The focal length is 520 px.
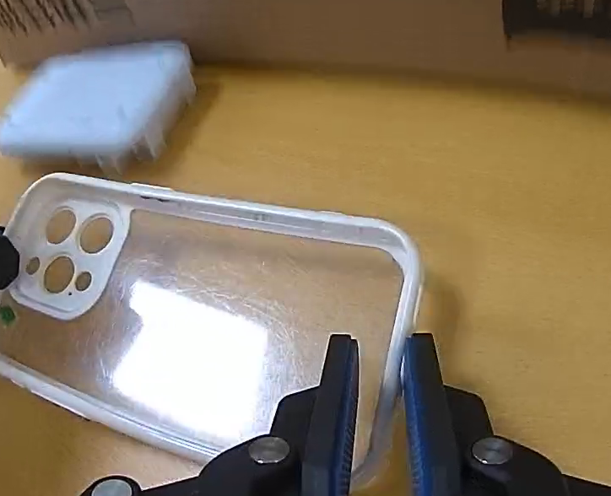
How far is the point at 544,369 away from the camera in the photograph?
0.133 metres

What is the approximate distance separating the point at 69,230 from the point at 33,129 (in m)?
0.066

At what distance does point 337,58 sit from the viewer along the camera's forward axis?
20.6 centimetres

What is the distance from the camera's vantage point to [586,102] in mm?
179

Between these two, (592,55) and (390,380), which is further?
(592,55)

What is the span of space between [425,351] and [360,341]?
1.70 inches

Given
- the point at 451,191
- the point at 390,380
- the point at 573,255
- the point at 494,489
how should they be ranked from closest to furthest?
the point at 494,489 → the point at 390,380 → the point at 573,255 → the point at 451,191

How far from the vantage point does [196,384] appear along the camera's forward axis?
0.520 feet

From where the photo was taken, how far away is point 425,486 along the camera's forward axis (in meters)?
0.074

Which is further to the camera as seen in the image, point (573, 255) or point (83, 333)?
point (83, 333)

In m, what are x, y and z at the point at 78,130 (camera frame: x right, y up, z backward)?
(-0.101, 0.049, -0.208)

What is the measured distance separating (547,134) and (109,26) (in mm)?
216

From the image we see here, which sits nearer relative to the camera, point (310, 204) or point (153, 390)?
point (153, 390)

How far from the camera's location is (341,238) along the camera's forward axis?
15.7 centimetres

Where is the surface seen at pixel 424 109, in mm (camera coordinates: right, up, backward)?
(46, 55, -197)

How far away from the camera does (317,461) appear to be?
80 mm

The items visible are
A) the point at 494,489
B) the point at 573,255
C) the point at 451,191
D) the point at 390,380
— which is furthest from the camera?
the point at 451,191

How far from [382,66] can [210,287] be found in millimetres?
111

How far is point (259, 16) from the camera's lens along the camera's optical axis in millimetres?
198

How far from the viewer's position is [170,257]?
7.40 inches

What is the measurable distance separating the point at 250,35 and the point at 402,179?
0.094m

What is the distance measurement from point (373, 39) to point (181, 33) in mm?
94

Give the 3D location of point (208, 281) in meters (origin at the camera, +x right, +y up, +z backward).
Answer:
(-0.034, -0.012, -0.178)
